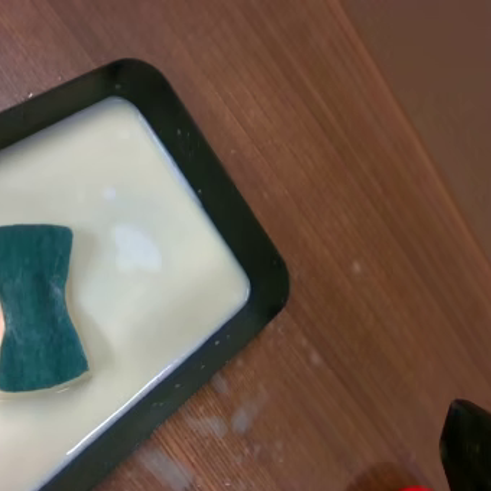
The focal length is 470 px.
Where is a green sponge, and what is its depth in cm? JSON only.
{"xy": [26, 247], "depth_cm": 24.8}
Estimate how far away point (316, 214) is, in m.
0.390
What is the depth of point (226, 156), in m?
0.358
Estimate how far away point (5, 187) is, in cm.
27.7
